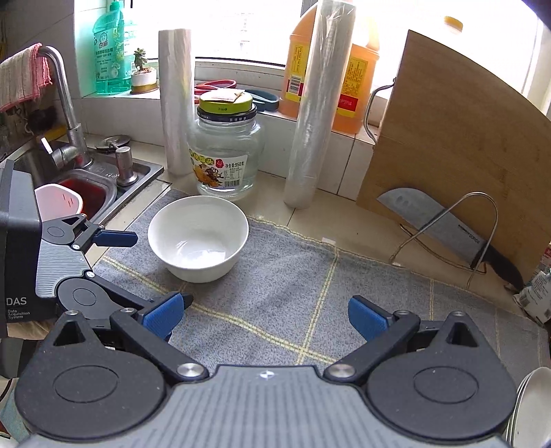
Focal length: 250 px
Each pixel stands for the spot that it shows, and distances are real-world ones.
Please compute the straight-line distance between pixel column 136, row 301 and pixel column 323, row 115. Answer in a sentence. Measured point to point, pixel column 136, row 301 and pixel column 323, row 115 are 11.1 inches apart.
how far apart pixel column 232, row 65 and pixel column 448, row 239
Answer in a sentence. A string stretched from pixel column 232, row 65 to pixel column 448, row 239 would measure 19.7 inches.
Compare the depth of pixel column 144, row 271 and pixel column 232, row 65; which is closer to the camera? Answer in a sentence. Of the two, pixel column 144, row 271 and pixel column 232, row 65, the one nearest the camera is pixel column 144, row 271.
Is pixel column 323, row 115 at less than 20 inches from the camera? Yep
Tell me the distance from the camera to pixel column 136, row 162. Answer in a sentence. Along the camera's viewing axis, pixel column 136, row 162 is 16.9 inches out.
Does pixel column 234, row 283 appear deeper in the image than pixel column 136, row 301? Yep
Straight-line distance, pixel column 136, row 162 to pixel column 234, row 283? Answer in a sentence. Taking depth into account, pixel column 136, row 162 and pixel column 234, row 283 are 12.6 inches apart.
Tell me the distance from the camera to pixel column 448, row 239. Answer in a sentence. The depth of pixel column 448, row 239 is 11.3 inches.
